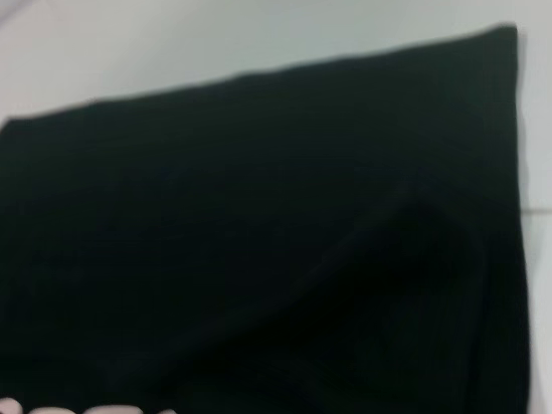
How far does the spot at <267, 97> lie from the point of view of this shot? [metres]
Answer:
0.533
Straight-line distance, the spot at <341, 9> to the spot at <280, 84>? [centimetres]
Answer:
14.5
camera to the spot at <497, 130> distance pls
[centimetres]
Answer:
39.7
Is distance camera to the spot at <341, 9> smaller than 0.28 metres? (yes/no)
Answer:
no
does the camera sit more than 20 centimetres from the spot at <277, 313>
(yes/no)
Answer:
yes
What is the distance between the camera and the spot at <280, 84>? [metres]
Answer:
0.543
